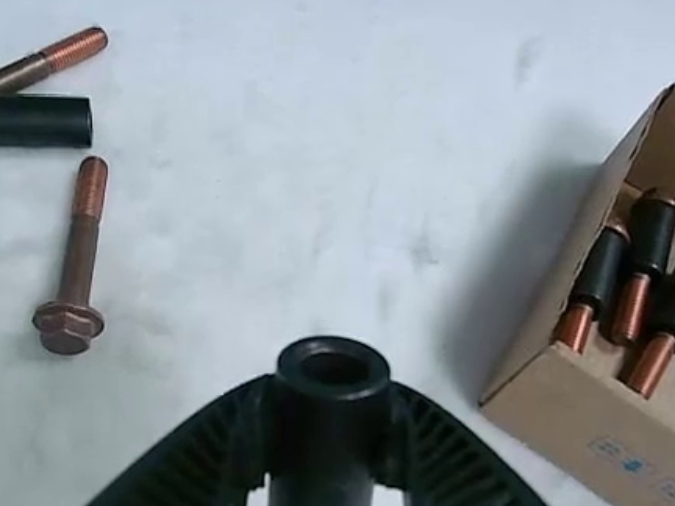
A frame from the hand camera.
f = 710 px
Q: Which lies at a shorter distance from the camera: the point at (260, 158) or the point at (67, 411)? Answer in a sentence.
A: For the point at (260, 158) versus the point at (67, 411), closer to the camera is the point at (67, 411).
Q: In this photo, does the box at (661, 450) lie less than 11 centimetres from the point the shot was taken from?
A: No.
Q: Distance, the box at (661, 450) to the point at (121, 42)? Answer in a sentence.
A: Going straight from the box at (661, 450) to the point at (121, 42) covers 25.9 centimetres.
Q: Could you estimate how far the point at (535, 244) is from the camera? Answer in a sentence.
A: The camera is separated from the point at (535, 244) by 29.0 centimetres.
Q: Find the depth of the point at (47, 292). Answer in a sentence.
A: Along the camera's viewing axis, the point at (47, 292) is 24.0 centimetres out.
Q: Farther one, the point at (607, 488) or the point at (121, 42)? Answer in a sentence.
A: Measured from the camera, the farther of the point at (607, 488) and the point at (121, 42) is the point at (121, 42).
